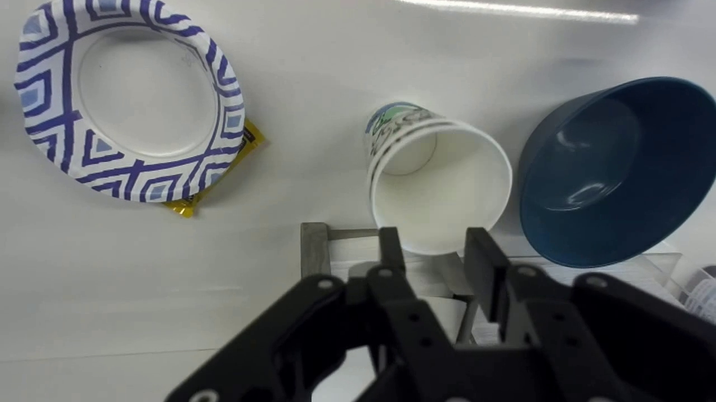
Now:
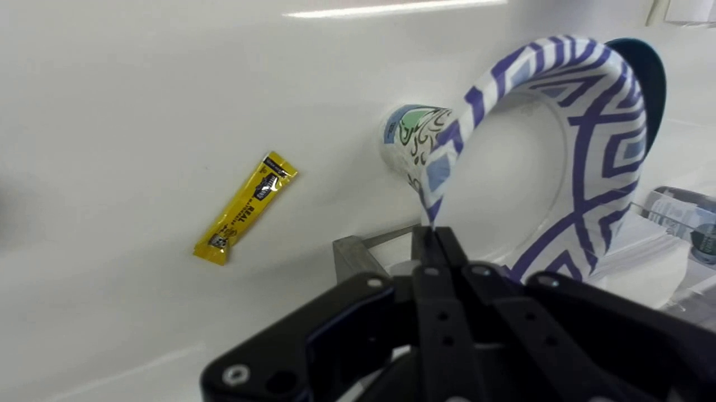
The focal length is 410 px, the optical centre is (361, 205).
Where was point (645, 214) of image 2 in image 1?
[682, 298]
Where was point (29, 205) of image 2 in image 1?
[14, 111]
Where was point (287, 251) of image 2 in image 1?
[250, 219]
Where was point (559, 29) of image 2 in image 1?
[608, 56]
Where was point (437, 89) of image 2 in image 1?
[440, 92]
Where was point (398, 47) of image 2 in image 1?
[402, 38]
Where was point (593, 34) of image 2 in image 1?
[652, 70]
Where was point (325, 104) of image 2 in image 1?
[310, 81]
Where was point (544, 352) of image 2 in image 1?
on the gripper
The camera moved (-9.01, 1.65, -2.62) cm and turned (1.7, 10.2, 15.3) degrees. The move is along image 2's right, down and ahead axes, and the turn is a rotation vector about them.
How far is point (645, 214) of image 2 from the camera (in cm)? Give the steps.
Match in image 1: (682, 298)
Lens distortion: small
Corrected for the turn = (682, 298) rotated by (-1.7, -10.2, -15.3) degrees = (592, 230)
Parallax in x = 592 - 645 = -53 px
Pixels from centre = 592 - 361 = 231 px
Depth = (focal length * move right - pixels from centre * move ahead) / parallax = (410 * (-9.01) - 231 * (-2.62)) / (-53) = (-3694.1 - (-605.22)) / (-53) = -3088.88 / (-53) = 58.3 cm
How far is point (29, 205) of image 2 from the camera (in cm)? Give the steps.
Match in image 1: (14, 111)
Lens distortion: small
Corrected for the turn = (14, 111) rotated by (-1.7, -10.2, -15.3) degrees = (-148, 230)
Parallax in x = -148 - 29 = -177 px
Pixels from centre = -148 - 361 = -509 px
Depth = (focal length * move right - pixels from centre * move ahead) / parallax = (410 * (-9.01) - (-509) * (-2.62)) / (-177) = (-3694.1 - 1333.58) / (-177) = -5027.68 / (-177) = 28.4 cm
